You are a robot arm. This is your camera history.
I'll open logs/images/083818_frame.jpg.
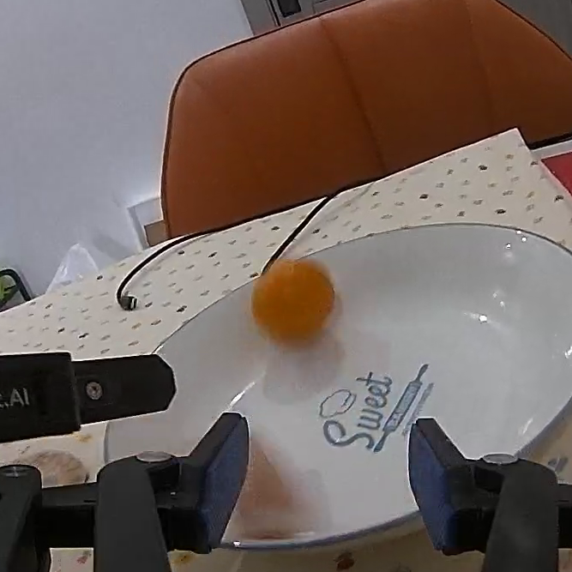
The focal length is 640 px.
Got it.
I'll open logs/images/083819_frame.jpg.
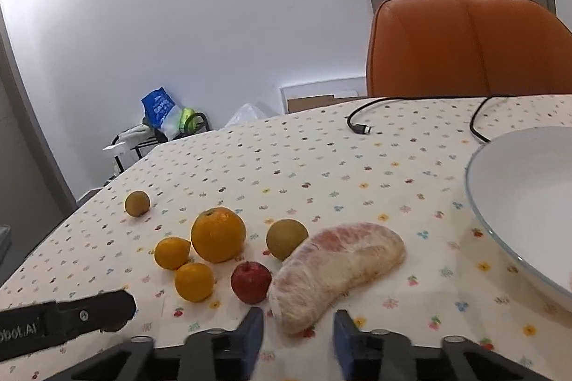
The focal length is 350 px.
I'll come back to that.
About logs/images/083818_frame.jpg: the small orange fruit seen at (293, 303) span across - 41 mm
